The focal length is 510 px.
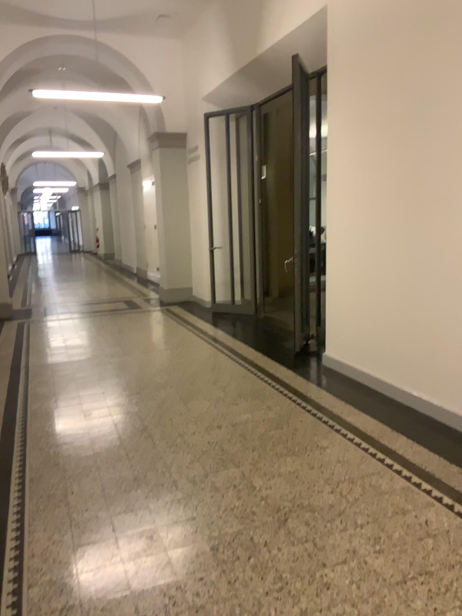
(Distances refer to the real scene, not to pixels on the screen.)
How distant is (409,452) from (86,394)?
105 inches

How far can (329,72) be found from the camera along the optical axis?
472 centimetres

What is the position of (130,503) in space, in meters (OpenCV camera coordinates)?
(-0.54, 1.09, 2.76)

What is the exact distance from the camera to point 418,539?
240cm

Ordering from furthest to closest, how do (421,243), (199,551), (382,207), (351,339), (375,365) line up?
(351,339) > (375,365) > (382,207) > (421,243) > (199,551)

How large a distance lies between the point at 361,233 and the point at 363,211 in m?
0.19

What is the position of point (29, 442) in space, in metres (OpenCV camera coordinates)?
(-1.40, 0.98, 3.55)

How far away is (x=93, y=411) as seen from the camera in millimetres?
4051

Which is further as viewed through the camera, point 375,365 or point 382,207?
point 375,365

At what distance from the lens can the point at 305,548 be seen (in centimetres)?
235

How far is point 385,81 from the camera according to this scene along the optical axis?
3996 millimetres

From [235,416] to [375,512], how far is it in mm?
1481

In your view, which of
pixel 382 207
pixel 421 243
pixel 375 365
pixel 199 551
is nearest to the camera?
pixel 199 551

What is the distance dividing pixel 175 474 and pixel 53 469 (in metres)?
0.78

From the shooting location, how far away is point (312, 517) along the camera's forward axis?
102 inches

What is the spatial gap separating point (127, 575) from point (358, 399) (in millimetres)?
2519

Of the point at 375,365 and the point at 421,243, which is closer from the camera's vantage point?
the point at 421,243

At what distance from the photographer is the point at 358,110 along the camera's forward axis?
4363 millimetres

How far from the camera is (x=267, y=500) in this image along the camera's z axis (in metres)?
2.75

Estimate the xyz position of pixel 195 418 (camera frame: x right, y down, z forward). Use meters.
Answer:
(-0.27, 0.89, 3.87)

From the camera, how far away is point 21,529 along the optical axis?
2.56 metres

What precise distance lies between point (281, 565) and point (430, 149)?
287 cm

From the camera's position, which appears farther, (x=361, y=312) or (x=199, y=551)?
(x=361, y=312)
